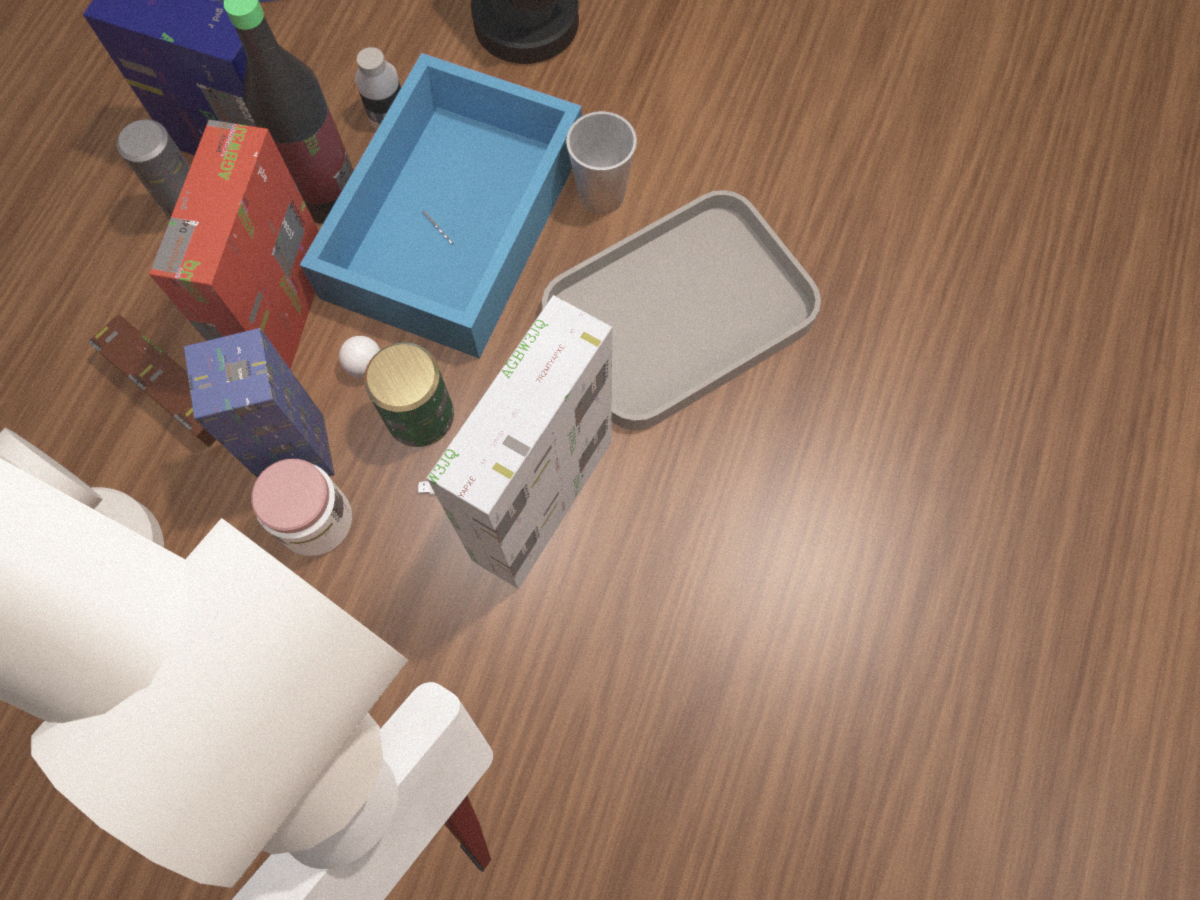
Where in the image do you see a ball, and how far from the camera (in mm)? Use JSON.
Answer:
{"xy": [357, 354], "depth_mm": 1058}

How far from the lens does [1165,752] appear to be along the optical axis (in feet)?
3.144

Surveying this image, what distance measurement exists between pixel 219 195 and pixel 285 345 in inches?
7.82

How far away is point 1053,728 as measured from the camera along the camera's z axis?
0.966m

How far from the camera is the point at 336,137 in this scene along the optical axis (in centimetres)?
106.8

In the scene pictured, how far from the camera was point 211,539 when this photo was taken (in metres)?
0.408

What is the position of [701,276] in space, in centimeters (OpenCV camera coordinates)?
(11.5, -19.7, 113.3)

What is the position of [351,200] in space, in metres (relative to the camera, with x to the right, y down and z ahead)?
(-0.271, -0.272, 1.088)

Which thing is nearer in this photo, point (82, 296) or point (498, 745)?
point (498, 745)

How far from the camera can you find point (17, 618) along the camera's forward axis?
355mm

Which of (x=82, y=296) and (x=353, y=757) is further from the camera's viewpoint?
(x=82, y=296)

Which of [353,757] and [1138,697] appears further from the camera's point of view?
[1138,697]

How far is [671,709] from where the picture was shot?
3.199 feet

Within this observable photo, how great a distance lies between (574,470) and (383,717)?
306mm

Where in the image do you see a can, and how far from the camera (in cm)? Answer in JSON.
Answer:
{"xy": [409, 394], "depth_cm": 97.0}

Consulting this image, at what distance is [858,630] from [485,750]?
0.552 meters

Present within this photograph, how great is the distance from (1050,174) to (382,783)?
106.5 cm

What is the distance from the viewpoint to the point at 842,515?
1.040 m

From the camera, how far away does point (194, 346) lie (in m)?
0.878
